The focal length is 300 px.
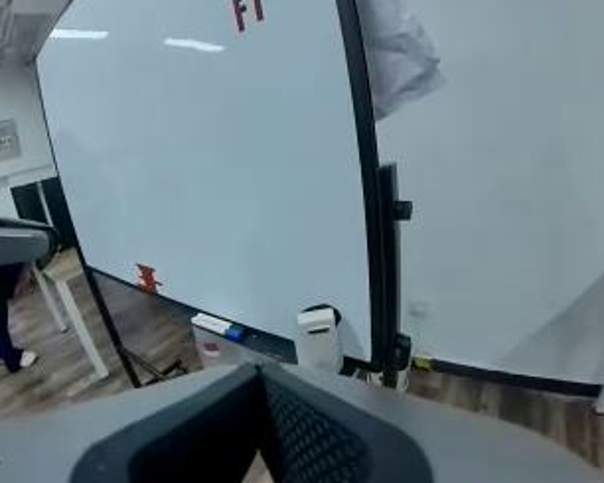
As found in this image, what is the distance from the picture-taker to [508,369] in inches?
49.02

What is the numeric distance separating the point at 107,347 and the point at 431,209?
2.17m

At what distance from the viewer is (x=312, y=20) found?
322mm

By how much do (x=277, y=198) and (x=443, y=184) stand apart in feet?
3.01

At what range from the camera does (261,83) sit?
0.39 metres

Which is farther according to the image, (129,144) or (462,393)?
(462,393)

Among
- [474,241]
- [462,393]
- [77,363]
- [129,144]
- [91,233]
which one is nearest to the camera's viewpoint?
[129,144]

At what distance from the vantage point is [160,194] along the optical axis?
60.4 cm

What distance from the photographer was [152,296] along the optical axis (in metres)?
0.80

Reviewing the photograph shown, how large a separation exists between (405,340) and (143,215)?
63.6 cm

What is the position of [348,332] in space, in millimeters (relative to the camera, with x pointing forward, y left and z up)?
(478, -77, -147)

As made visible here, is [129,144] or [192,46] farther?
[129,144]

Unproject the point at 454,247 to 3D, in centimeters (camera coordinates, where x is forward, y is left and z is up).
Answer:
(119.4, -63.4, -2.8)

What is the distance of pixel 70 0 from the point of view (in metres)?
0.54

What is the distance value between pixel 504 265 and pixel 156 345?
2009 millimetres

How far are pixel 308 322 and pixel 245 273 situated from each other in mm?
178

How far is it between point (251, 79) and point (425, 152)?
922mm

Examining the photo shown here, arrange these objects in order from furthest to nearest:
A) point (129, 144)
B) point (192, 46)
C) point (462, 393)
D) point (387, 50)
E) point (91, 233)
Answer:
point (462, 393) > point (91, 233) > point (129, 144) > point (192, 46) > point (387, 50)

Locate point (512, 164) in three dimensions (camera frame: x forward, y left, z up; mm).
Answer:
(984, -778, 269)

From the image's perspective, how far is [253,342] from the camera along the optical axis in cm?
57.3

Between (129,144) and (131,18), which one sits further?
(129,144)

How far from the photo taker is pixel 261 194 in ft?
1.52

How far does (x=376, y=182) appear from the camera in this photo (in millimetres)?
367
